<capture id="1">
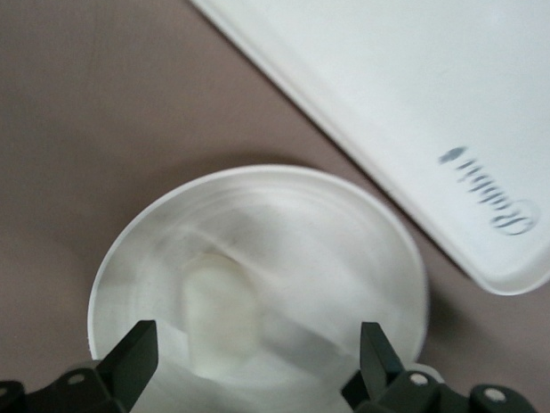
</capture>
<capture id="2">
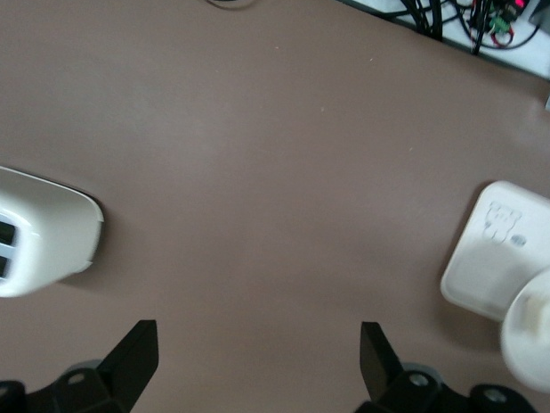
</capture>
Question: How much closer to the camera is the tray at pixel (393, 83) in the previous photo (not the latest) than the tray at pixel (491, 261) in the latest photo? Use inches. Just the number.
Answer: 15.7

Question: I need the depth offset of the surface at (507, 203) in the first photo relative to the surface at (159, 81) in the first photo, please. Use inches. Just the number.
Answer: 1.4

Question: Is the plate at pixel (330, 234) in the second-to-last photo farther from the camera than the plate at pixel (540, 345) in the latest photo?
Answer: No.

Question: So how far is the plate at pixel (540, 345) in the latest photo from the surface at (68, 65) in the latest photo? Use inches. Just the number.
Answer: 36.5

